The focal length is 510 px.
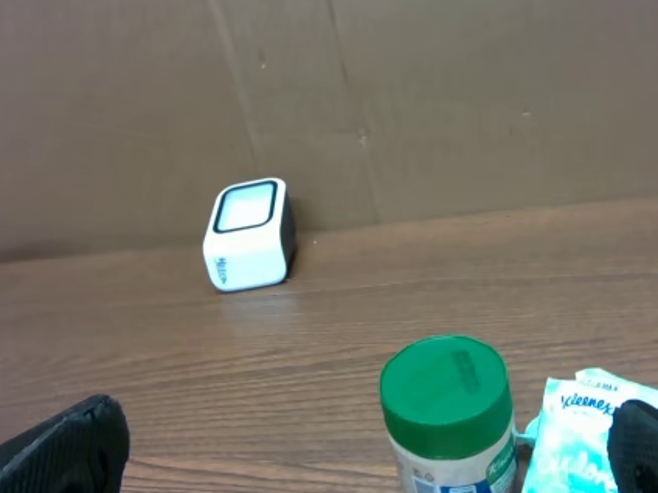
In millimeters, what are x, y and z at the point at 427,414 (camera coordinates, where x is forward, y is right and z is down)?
(228, 45, 77)

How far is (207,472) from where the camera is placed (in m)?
0.347

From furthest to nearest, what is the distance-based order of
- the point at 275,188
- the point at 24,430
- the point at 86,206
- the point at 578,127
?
1. the point at 86,206
2. the point at 275,188
3. the point at 578,127
4. the point at 24,430

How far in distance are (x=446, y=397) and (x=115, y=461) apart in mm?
171

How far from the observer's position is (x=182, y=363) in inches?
18.70

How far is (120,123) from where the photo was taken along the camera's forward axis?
719 mm

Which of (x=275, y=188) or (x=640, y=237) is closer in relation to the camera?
(x=640, y=237)

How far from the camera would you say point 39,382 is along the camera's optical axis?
509 mm

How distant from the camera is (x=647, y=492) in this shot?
0.079 metres

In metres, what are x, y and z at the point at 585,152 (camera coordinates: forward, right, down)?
(0.537, 0.287, -0.105)

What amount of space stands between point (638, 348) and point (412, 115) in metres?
0.353

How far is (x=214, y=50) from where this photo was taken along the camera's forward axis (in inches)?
24.49

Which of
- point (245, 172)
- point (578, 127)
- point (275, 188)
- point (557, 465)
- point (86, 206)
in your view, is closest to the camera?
point (557, 465)

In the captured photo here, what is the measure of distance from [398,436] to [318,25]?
47.5cm

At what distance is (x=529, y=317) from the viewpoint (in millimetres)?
401

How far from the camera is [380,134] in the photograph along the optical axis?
1.983 feet

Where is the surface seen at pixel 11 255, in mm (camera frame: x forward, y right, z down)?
(927, -554, 14)

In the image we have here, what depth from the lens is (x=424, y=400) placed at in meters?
0.236

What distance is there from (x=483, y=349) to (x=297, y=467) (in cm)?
15.2

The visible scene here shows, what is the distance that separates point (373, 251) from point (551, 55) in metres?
0.286

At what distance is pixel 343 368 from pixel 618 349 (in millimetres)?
205

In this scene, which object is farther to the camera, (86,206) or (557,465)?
(86,206)

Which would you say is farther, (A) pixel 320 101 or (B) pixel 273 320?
(A) pixel 320 101
